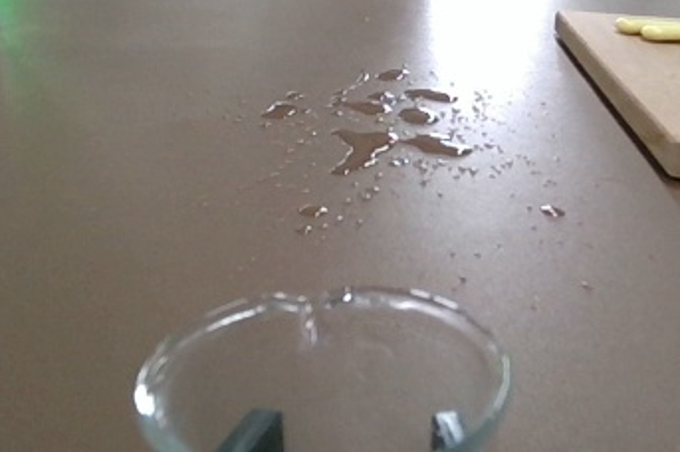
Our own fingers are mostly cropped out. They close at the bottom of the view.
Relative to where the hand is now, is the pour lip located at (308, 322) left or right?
left
